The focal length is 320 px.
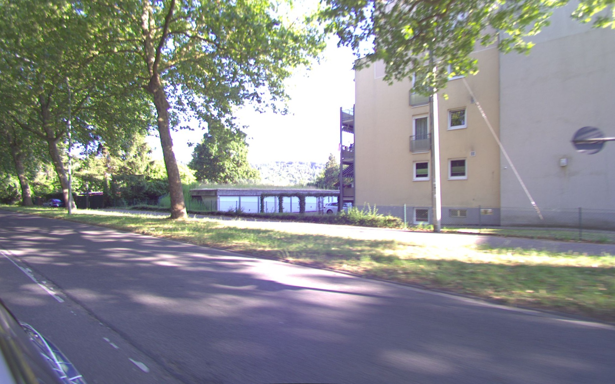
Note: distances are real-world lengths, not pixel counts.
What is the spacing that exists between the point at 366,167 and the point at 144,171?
3148 centimetres

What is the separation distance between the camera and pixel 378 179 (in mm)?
20628

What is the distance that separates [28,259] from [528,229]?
17120mm

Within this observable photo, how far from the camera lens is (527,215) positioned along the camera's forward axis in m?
14.5

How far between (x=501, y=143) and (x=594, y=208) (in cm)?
471

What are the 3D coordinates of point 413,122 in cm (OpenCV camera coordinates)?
(670, -400, 1930)

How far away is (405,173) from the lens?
19.5m

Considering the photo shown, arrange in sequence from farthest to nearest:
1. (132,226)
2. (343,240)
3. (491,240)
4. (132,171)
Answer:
(132,171) > (132,226) > (491,240) > (343,240)

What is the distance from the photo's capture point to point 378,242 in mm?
9100

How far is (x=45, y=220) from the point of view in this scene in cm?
1826

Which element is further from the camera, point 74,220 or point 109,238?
point 74,220

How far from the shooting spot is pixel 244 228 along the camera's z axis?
481 inches

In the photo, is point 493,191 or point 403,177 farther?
point 403,177

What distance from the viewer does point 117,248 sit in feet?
28.7

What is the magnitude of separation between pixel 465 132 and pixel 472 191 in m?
3.14

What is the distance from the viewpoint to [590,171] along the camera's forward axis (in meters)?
13.1

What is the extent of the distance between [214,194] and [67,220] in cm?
1503

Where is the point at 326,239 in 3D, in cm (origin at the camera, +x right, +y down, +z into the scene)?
(71, 141, 951)

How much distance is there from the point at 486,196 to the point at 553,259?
463 inches

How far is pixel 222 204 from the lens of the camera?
32.6m

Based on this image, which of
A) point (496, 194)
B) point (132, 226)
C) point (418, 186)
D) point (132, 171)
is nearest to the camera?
point (132, 226)

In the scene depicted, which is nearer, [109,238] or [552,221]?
[109,238]

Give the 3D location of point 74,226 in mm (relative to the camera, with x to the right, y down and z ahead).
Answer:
(-10708, 1599, 14974)
